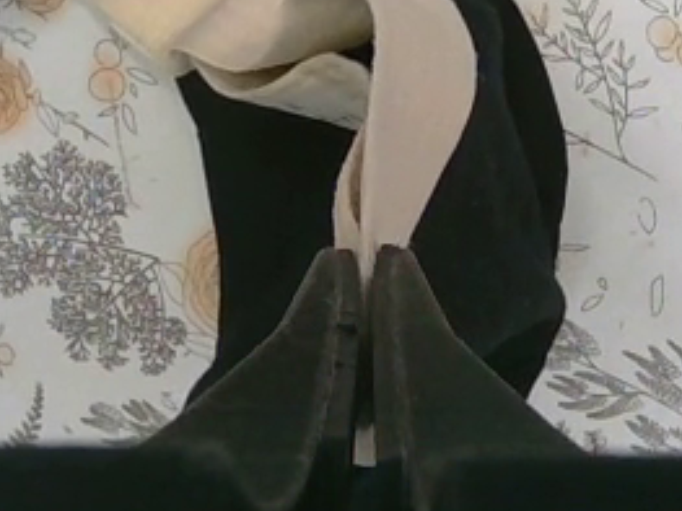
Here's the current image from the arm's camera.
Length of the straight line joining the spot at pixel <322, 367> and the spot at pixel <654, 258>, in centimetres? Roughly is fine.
~23 centimetres
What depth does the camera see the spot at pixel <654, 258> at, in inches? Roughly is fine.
~12 inches
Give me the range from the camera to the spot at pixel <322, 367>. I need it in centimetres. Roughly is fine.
~10 centimetres
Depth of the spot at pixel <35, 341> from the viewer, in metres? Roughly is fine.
~0.36 metres
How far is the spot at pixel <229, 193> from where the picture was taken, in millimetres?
~316 millimetres
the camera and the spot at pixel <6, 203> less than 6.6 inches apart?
no
